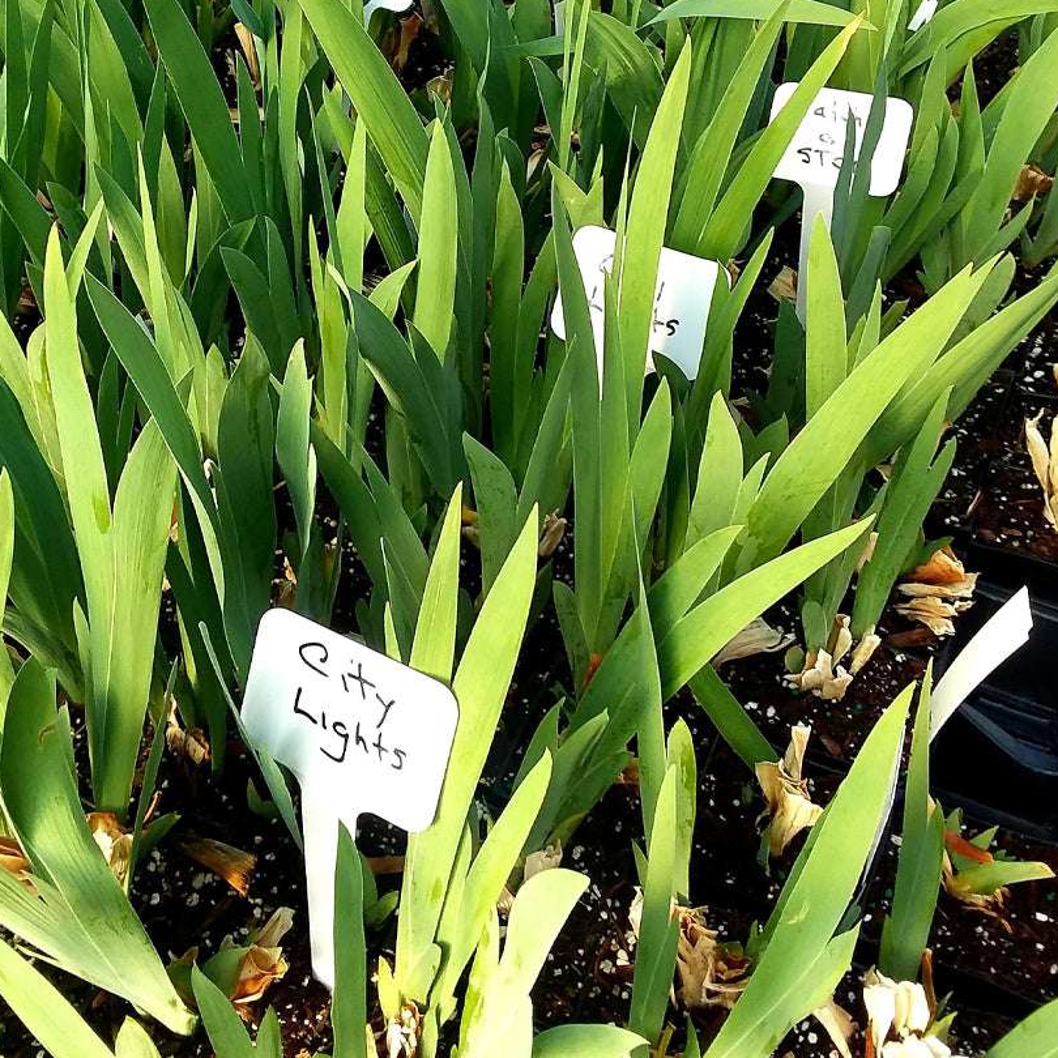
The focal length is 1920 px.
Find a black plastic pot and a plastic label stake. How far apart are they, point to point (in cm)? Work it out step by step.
Black plastic pot: at (1036, 729), depth ≈ 69.4 cm
Plastic label stake: at (346, 745), depth ≈ 51.7 cm
Gap in the image plane ≈ 23.8 cm
Depth gap = 69.4 - 51.7 = 17.7 cm
Straight-line distance = sqrt(gap in the image plane^2 + depth gap^2) = sqrt(23.8^2 + 17.7^2) = 29.7 cm
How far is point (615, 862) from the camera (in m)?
0.621
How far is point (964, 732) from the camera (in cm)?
68.5
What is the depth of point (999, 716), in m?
0.700
